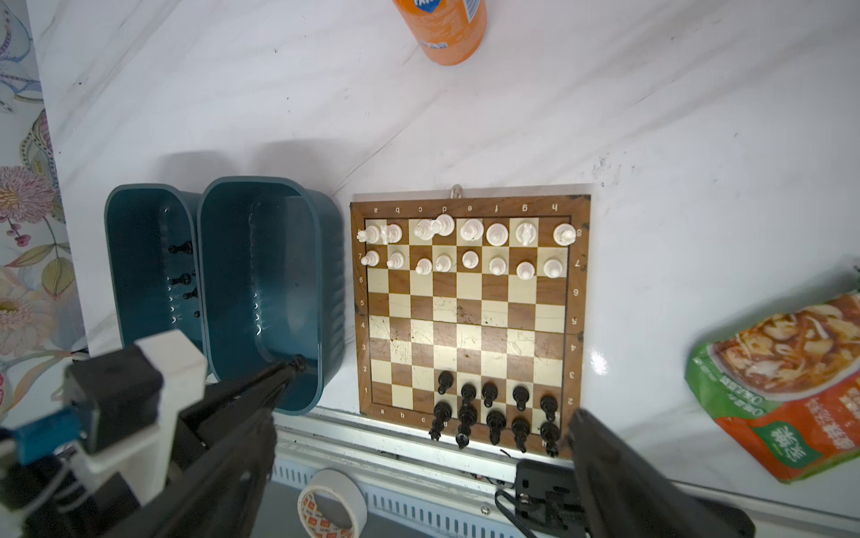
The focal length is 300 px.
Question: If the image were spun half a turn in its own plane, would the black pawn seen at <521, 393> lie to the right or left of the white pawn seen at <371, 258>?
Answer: left

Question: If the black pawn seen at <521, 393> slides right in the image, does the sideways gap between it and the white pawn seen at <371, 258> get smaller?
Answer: no

